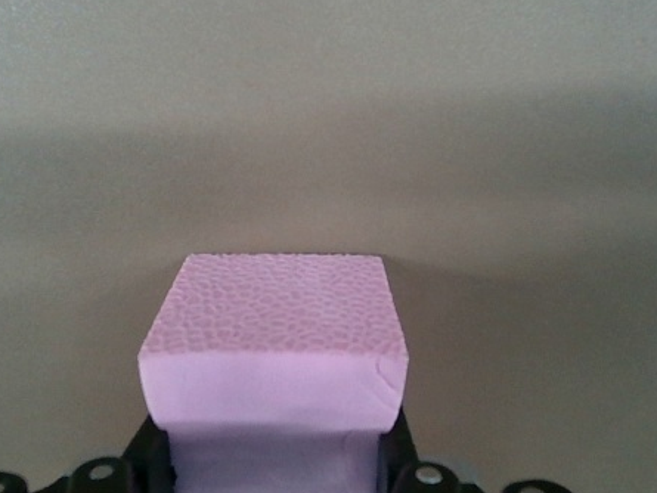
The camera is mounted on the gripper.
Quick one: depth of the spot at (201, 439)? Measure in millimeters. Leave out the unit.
131
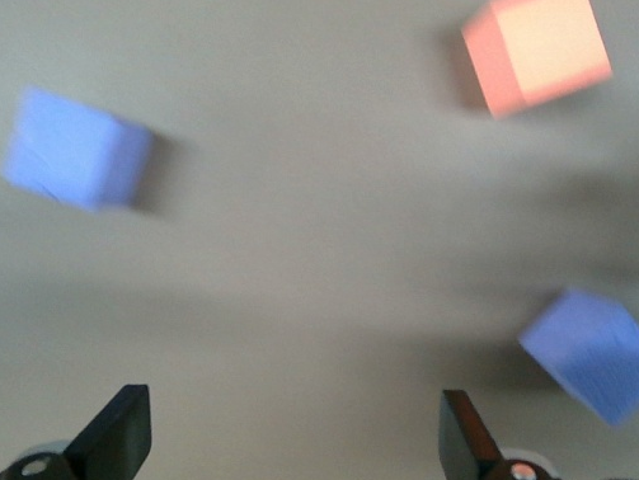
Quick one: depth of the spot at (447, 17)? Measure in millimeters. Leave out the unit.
355
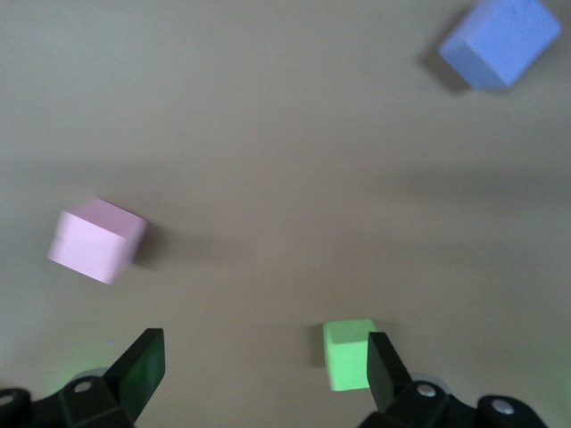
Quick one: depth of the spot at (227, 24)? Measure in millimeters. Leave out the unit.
342
